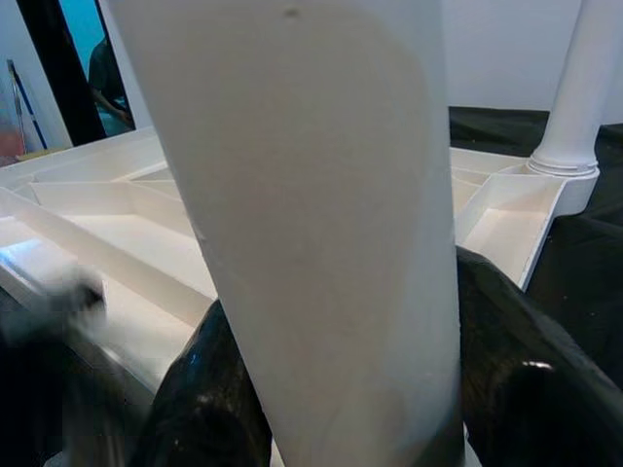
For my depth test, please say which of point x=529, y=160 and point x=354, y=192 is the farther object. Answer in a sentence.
Point x=529, y=160 sits farther back.
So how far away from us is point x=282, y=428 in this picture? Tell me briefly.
Estimated at 64 millimeters.
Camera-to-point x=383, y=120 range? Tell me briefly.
Looks like 51 millimeters.
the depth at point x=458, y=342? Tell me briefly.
Maybe 63 millimeters.
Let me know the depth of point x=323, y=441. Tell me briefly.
Depth: 61 millimeters.
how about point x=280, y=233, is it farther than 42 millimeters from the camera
Yep
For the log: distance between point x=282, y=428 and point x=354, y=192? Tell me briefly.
Best guess: 40 millimeters.
